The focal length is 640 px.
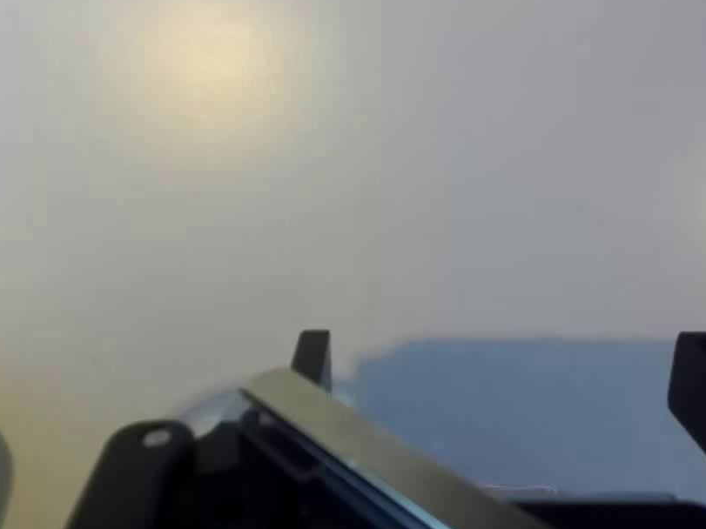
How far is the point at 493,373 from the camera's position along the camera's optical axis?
0.277m

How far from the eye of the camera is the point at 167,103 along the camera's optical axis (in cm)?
26.5

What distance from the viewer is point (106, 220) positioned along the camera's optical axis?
10.73 inches

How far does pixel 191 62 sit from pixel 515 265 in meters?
0.158

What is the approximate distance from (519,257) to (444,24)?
3.98 inches

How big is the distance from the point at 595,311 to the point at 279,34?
0.578 feet

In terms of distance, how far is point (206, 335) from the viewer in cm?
27.9

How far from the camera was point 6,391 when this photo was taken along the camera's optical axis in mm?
286

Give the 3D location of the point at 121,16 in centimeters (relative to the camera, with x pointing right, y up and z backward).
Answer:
(-9.2, 9.9, -26.1)

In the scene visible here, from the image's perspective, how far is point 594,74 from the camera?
0.845ft

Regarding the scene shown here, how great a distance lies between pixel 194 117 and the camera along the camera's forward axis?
265mm

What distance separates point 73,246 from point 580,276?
215 mm

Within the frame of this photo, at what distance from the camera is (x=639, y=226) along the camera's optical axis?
26.6 centimetres

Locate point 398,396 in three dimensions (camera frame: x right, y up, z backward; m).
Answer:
(0.020, -0.058, -0.280)

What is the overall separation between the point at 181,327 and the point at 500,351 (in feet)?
0.453

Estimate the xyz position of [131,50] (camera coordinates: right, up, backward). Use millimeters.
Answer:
(-89, 86, -262)

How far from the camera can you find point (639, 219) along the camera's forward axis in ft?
0.871

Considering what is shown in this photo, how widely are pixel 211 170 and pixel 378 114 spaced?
2.87 inches
